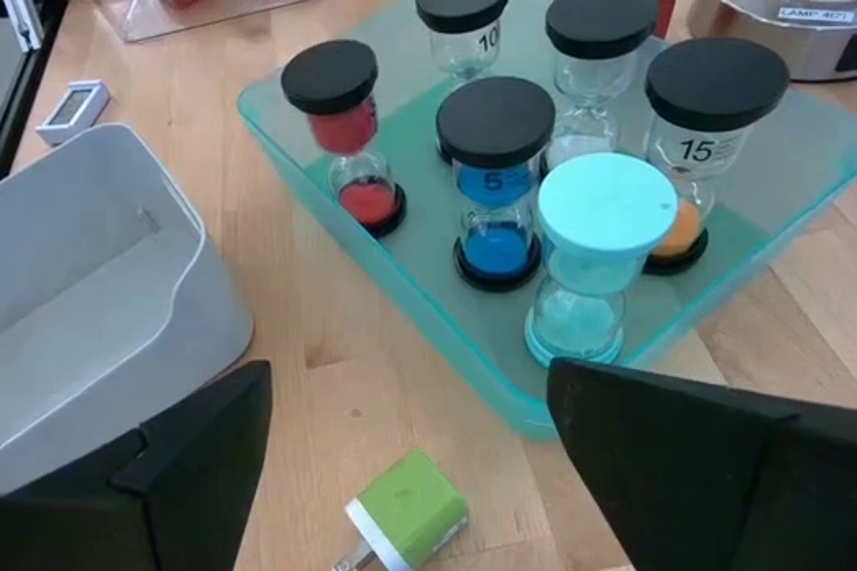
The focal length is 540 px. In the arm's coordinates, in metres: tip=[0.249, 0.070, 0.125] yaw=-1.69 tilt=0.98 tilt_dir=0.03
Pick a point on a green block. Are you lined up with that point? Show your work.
Green block: at (403, 512)
Spot straight below the gripper: (461, 510)
Error right in the image: about -0.022 m
Error up in the image: about -0.002 m
Image right, in the arm's axes = (cos(yaw), sin(yaw)) = (cos(-1.69), sin(-1.69)) = (-0.119, -0.993)
Image up, in the arm's axes = (-sin(yaw), cos(yaw)) = (0.993, -0.119)
Move = error right * image right + error up * image up = -0.022 * (-0.119, -0.993) + (-0.002) * (0.993, -0.119) = (0.001, 0.022) m
Target = tip + move = (0.249, 0.070) + (0.001, 0.022) = (0.250, 0.092) m
Distance to move = sqrt(0.001^2 + 0.022^2) = 0.022 m
Lined up (within 0.02 m)? 0.022 >= 0.02, so no
